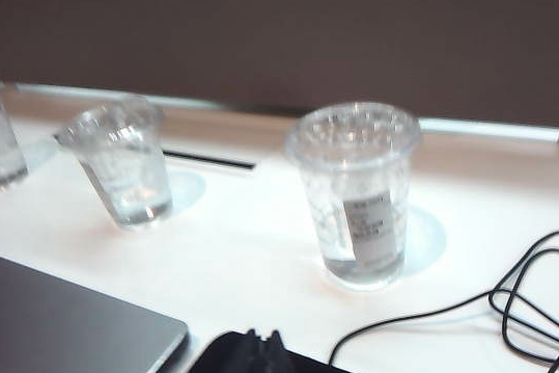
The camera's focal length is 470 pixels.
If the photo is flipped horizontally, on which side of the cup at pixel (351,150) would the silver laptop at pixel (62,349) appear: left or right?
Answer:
right
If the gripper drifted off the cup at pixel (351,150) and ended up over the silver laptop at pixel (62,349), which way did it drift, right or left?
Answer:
left
